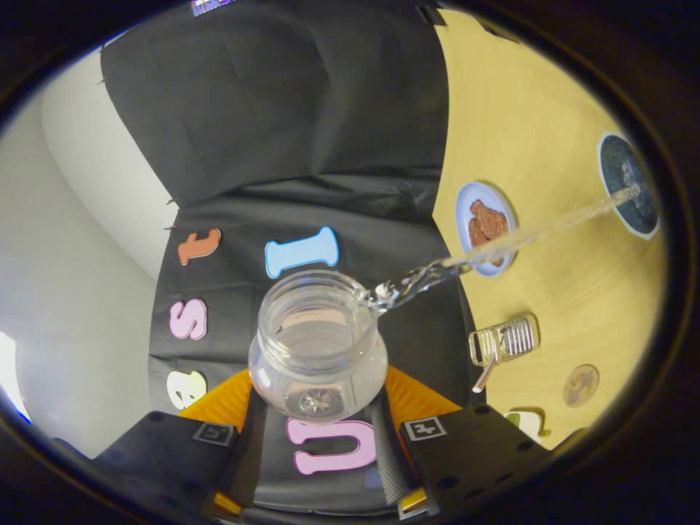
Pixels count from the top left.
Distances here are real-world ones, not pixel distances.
Question: I'd like to know the distance between the spot at (x=483, y=418) and the spot at (x=416, y=370).
Answer: roughly 26.5 inches

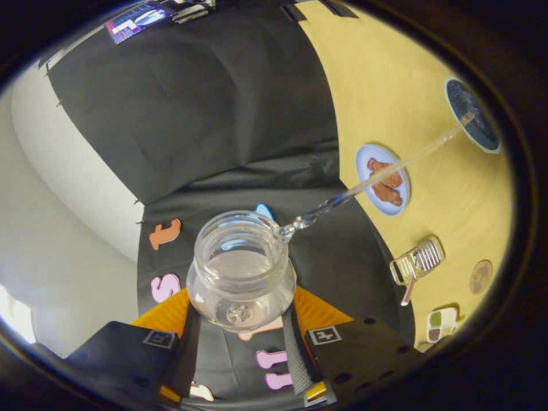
Question: I'd like to know the distance between the spot at (x=391, y=189) and the spot at (x=105, y=299).
Answer: roughly 94.8 inches

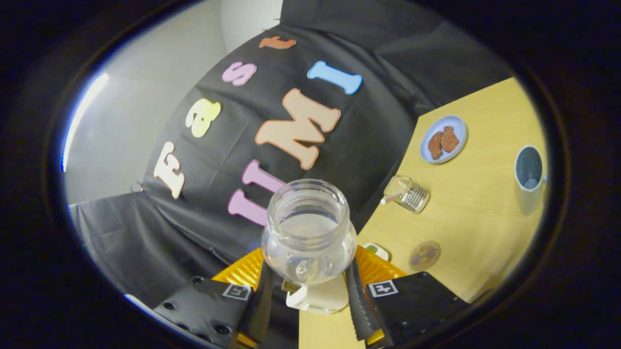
Question: I'd like to know the distance between the spot at (x=239, y=180) and the spot at (x=247, y=161).
Answer: roughly 4.2 inches

